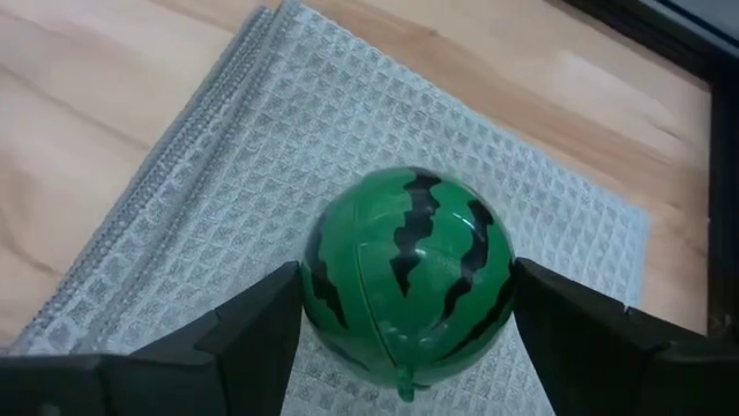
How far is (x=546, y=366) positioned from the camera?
0.087 meters

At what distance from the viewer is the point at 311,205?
13.5 centimetres

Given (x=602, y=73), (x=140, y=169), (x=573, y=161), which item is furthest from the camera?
(x=602, y=73)

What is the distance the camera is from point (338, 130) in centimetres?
14.3

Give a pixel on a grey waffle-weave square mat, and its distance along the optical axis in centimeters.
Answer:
(208, 220), 12.5 centimeters

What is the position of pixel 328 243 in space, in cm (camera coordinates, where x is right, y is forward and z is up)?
(-1.0, 9.5, -0.8)

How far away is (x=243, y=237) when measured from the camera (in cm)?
12.7

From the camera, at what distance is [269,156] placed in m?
0.134

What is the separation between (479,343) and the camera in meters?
0.092

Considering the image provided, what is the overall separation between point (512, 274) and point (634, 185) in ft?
0.472

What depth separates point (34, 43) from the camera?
0.441 ft

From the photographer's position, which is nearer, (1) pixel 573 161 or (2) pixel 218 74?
(2) pixel 218 74

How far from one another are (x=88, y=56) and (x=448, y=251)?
0.150 m

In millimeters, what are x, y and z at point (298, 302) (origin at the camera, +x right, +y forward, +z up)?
(-19, 98, -24)

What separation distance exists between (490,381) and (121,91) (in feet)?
0.572

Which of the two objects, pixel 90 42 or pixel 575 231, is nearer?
pixel 90 42

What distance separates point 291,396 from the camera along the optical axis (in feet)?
0.391

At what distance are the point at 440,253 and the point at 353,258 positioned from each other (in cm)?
2.0
